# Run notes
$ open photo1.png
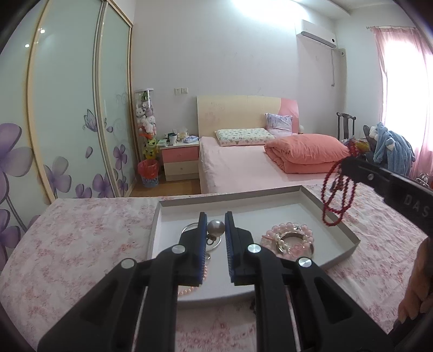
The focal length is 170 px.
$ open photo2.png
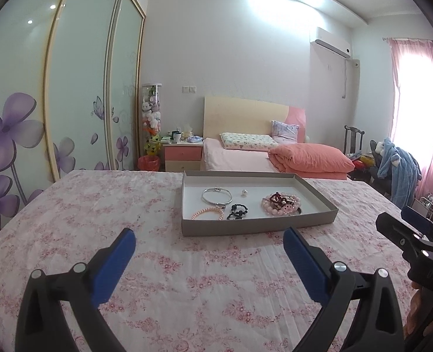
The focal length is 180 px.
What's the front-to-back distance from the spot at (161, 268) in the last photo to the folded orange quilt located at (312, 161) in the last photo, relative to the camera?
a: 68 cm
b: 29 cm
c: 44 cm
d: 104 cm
d
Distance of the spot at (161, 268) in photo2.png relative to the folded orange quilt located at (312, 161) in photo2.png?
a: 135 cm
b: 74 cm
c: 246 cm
a
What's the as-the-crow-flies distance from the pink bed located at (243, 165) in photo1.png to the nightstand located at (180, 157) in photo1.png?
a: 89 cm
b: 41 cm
a
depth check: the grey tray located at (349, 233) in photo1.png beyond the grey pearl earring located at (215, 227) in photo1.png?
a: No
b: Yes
b
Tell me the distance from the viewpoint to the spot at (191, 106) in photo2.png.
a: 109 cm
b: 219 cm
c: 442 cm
b
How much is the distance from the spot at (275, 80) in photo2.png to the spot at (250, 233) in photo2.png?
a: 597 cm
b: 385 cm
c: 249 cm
c
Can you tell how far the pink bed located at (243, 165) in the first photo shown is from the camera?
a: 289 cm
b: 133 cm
b
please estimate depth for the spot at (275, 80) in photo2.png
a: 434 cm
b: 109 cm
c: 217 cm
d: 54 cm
c
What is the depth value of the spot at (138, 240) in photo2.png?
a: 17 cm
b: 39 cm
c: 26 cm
c
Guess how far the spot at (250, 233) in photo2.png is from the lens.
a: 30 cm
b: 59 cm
a
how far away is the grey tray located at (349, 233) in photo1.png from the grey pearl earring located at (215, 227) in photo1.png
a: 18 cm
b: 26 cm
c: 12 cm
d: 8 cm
b
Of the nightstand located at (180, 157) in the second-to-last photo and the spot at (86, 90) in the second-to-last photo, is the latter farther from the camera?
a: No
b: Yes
a
